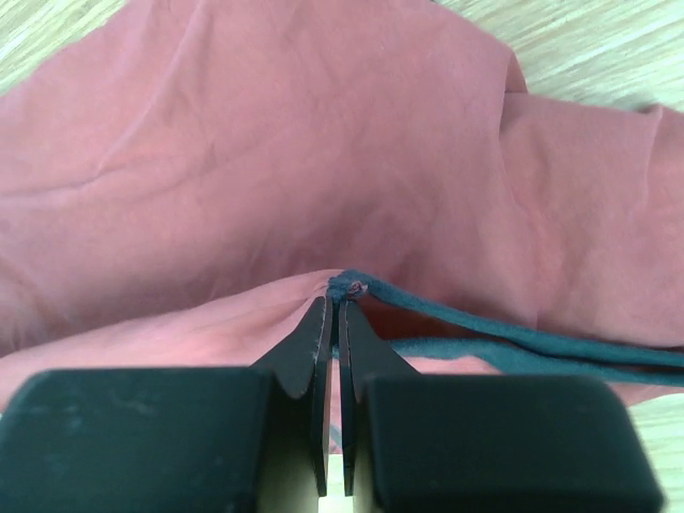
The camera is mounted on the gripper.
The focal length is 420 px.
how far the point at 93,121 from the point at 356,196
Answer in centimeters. 19.6 cm
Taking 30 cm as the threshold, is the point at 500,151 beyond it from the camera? no
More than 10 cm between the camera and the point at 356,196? yes
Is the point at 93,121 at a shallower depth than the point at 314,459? no
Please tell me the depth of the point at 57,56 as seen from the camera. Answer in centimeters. 28.8 cm
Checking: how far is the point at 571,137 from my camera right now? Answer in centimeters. 20.2 cm
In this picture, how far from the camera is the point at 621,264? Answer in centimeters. 20.5 cm
